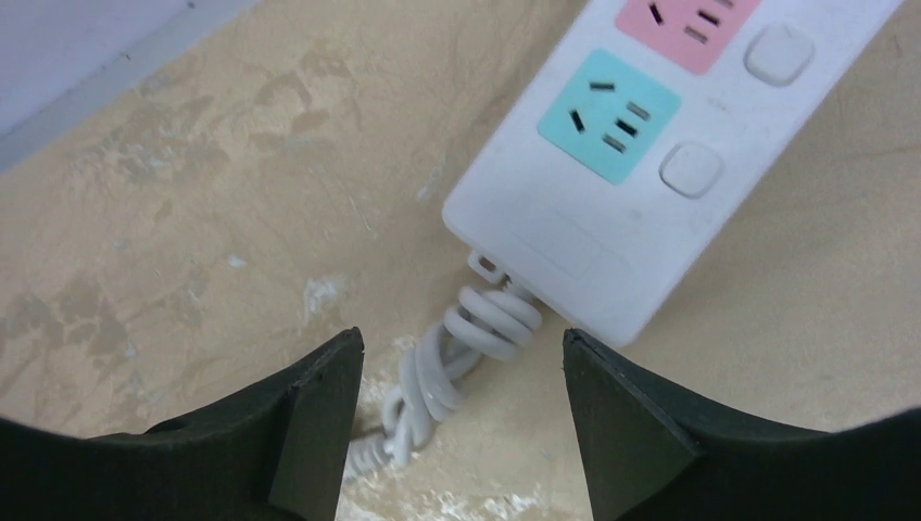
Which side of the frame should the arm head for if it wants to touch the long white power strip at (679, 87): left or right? right
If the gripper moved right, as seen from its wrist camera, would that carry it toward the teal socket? yes
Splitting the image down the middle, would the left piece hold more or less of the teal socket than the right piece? less
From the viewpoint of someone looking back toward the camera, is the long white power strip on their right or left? left
